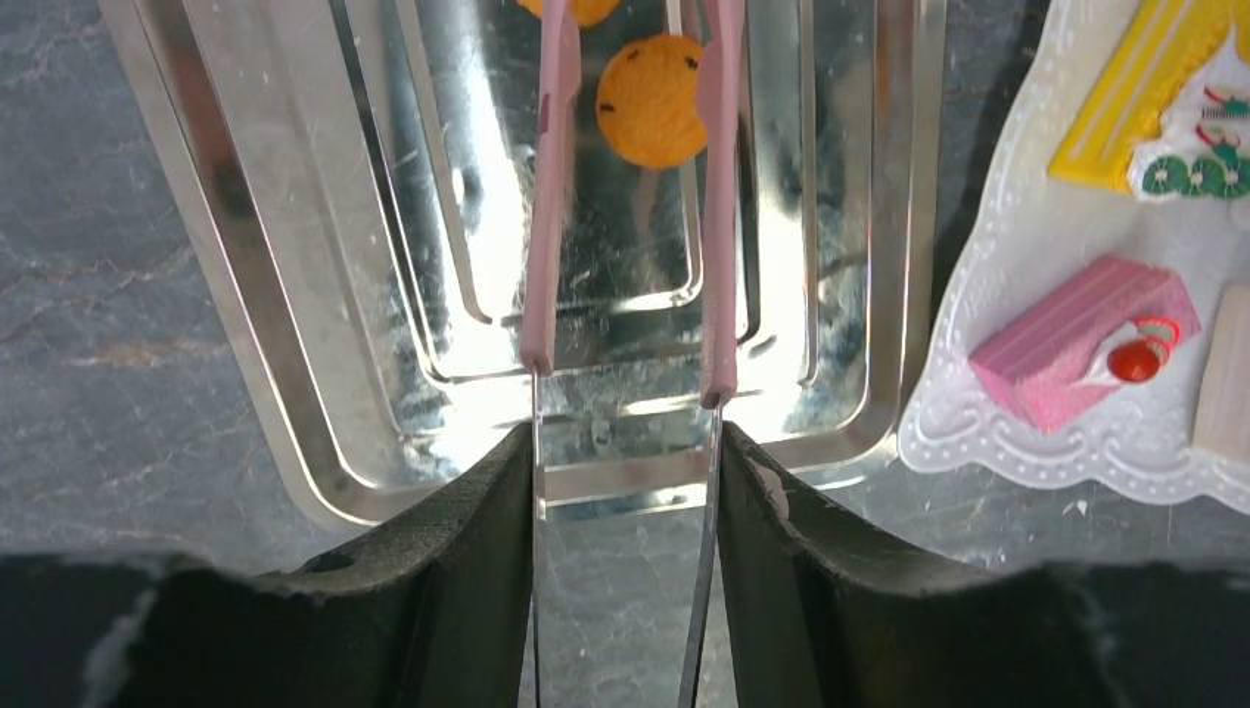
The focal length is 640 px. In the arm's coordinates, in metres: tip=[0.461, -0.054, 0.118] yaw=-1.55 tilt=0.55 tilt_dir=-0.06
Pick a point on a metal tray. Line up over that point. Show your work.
Metal tray: pixel (341, 109)
Spot straight below the gripper: (615, 318)
Gap right in the image ≈ -0.091 m
Gap up in the image ≈ 0.076 m
Image right, in the arm's axes = (cos(yaw), sin(yaw)) = (cos(-1.55), sin(-1.55)) = (0.021, -1.000)
Image up, in the arm's axes = (-sin(yaw), cos(yaw)) = (1.000, 0.021)
Move = gap right · image right + gap up · image up = -0.091 · (0.021, -1.000) + 0.076 · (1.000, 0.021) = (0.074, 0.093) m
New position = tip + move = (0.461, -0.054) + (0.074, 0.093) = (0.535, 0.039) m
Distance to move = √(0.074² + 0.093²) = 0.119 m
Already lined up (within 0.02 m)? 0.119 ≥ 0.02, so no
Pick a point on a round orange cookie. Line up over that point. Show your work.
Round orange cookie: pixel (644, 103)
Spot straight below the gripper: (615, 318)
Gap right in the image ≈ 0.011 m
Gap up in the image ≈ 0.077 m
Image right, in the arm's axes = (cos(yaw), sin(yaw)) = (cos(-1.55), sin(-1.55)) = (0.021, -1.000)
Image up, in the arm's axes = (-sin(yaw), cos(yaw)) = (1.000, 0.021)
Move = gap right · image right + gap up · image up = 0.011 · (0.021, -1.000) + 0.077 · (1.000, 0.021) = (0.077, -0.009) m
New position = tip + move = (0.461, -0.054) + (0.077, -0.009) = (0.538, -0.063) m
Distance to move = √(0.077² + (-0.009)²) = 0.078 m
Already lined up (within 0.02 m)? 0.078 ≥ 0.02, so no
